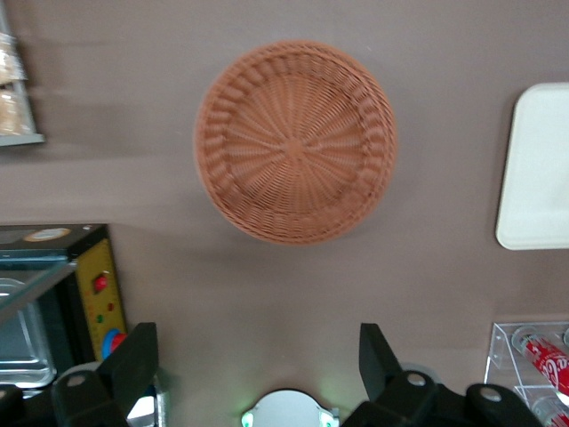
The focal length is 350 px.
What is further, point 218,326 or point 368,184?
point 218,326

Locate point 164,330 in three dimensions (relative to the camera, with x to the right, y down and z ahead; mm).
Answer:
(-235, 216, 662)

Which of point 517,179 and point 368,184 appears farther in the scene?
point 517,179

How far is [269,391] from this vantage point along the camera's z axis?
2.286 feet

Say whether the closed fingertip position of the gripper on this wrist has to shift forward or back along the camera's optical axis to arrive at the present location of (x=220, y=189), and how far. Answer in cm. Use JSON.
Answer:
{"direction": "forward", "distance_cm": 37.3}

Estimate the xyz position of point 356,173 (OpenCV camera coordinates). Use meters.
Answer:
(0.111, -0.070, 0.548)

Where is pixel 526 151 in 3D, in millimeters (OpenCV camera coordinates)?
(386, -107, 551)

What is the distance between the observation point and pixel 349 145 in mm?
538

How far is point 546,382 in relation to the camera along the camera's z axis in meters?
0.676

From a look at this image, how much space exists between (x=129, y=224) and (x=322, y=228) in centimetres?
33.5

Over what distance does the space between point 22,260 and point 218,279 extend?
0.964ft

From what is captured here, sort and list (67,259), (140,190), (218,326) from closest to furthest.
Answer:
(67,259), (140,190), (218,326)

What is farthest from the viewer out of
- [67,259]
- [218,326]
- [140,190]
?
[218,326]

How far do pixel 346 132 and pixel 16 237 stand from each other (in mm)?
551

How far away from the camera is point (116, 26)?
51.0 centimetres

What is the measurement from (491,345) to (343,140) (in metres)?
0.493

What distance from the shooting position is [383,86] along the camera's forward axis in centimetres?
52.8

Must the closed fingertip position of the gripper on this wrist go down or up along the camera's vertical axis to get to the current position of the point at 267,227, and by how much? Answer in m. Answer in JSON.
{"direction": "up", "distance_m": 0.038}

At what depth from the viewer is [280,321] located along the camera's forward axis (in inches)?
25.66

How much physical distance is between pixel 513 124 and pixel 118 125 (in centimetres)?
62.7

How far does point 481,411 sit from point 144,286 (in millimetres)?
634

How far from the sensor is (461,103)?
53.4 centimetres

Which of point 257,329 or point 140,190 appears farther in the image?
point 257,329

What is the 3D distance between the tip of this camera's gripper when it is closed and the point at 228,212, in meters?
0.385

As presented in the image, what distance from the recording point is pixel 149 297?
64.2cm

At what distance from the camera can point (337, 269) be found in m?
0.618

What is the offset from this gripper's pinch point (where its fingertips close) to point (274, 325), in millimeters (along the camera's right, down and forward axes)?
(-12, 151, 491)
